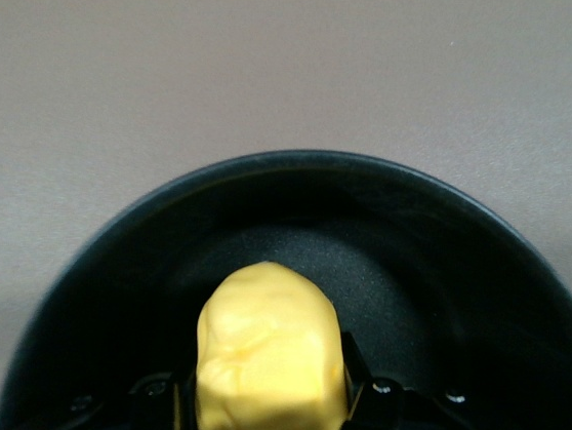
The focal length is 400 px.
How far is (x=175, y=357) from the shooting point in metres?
0.19

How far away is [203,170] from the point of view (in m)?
0.11

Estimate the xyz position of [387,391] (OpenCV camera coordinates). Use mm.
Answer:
(29, 50, 111)

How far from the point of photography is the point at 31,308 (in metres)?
0.20

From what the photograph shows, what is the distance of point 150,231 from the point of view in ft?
0.44

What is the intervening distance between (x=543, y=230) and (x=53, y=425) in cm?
21.0

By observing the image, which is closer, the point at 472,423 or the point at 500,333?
the point at 472,423

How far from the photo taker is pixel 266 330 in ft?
0.41

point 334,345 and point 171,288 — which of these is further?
point 171,288

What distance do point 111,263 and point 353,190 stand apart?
8.6 centimetres

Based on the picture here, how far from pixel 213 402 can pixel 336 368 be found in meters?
0.04

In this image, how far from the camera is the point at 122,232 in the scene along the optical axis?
0.12m

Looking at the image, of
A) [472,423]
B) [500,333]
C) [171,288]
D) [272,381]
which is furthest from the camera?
[171,288]

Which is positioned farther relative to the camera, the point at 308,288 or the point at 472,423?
the point at 308,288

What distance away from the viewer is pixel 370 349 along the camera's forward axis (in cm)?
18.6

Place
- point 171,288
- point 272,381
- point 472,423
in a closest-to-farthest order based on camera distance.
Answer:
point 472,423 < point 272,381 < point 171,288

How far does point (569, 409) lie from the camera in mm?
114

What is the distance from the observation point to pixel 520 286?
122 mm

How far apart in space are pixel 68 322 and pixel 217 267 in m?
0.07

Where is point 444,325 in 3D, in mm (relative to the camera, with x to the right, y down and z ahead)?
(72, 51, 179)

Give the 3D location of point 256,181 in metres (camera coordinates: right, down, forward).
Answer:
(-0.009, -0.011, 0.125)

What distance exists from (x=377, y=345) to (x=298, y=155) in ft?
0.38

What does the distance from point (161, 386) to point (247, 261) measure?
0.08 m
